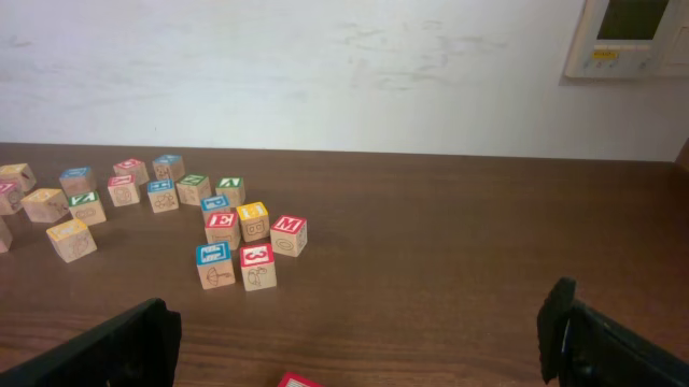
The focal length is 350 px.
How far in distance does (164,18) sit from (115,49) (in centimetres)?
10.1

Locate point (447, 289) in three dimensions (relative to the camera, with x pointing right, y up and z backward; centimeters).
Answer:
(10.2, -9.4, -33.6)

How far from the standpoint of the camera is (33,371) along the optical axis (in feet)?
0.184

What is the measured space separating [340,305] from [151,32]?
20.20 inches

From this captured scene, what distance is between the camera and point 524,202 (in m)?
0.482

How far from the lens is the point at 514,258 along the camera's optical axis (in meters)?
0.378

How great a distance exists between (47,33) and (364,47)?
1.640 ft

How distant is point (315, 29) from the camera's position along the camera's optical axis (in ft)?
1.749

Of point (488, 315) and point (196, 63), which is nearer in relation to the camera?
point (488, 315)

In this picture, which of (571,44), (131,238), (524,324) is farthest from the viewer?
(571,44)

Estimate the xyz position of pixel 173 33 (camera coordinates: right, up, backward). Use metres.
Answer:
(-0.262, 0.248, -0.542)

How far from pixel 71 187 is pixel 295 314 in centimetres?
38.0

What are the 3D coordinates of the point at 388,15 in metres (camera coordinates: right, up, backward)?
(0.070, 0.265, -0.520)

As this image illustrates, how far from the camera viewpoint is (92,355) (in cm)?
6.3

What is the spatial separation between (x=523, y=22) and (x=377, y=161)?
30.3 cm

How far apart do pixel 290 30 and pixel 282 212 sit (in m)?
0.287

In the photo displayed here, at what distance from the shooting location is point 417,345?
282 mm

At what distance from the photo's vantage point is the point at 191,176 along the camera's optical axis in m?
0.468

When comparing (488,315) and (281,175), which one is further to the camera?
(281,175)

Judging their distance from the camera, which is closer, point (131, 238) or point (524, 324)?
point (524, 324)

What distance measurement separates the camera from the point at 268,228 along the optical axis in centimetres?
40.1

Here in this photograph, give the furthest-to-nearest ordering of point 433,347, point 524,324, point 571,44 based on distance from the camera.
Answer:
1. point 571,44
2. point 524,324
3. point 433,347

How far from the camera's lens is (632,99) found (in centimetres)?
56.3
